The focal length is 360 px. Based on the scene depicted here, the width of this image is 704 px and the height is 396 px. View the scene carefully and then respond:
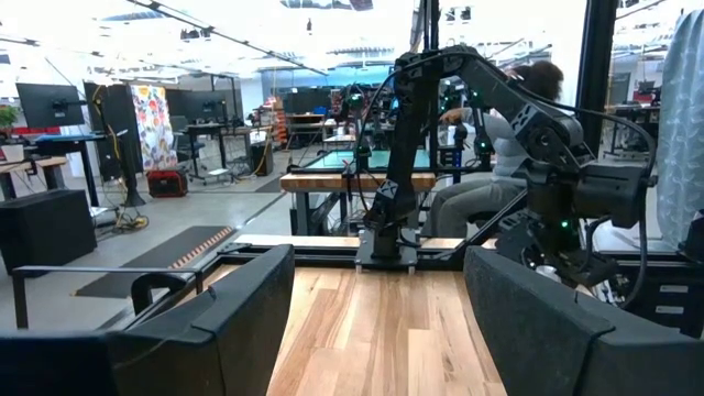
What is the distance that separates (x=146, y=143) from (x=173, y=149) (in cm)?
33.6

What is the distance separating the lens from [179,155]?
5.224m

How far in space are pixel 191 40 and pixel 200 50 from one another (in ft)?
0.537

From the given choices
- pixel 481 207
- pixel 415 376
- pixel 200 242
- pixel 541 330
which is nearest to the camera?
pixel 541 330

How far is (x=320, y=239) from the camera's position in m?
0.919

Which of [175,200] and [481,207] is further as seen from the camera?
[175,200]

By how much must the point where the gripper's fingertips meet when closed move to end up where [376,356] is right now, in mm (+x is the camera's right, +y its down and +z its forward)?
(21, 196, 380)

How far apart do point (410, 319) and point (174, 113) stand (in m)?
5.453

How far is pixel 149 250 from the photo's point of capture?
2.973 metres

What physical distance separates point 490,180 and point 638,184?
1.291 meters

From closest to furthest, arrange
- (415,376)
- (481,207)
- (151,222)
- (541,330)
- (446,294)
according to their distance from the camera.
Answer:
(541,330)
(415,376)
(446,294)
(481,207)
(151,222)

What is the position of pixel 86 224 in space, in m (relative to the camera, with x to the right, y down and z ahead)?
(-2.285, 0.206, 3.009)

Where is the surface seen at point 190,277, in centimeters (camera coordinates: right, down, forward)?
(-31.7, 14.9, 68.9)

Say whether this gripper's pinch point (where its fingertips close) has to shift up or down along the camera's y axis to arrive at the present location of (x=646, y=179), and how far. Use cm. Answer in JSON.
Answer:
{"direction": "up", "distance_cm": 4.4}

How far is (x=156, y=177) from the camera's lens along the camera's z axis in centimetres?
455.5

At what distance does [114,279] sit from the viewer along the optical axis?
2.505 m

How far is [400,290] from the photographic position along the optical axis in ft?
2.174

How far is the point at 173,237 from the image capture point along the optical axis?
3.245m

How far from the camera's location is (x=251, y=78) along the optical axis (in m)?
5.125

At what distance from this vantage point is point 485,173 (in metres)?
1.706

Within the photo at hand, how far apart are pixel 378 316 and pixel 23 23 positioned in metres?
5.431

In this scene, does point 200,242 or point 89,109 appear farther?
point 89,109

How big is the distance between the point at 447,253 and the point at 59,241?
127.31 inches

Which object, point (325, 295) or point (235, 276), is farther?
point (325, 295)

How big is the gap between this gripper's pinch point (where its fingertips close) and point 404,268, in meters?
0.641

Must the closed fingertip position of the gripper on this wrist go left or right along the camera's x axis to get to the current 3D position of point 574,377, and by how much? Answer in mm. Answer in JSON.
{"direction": "right", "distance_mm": 29}

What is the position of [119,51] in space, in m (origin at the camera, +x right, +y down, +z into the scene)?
(-3.154, -2.010, 4.734)
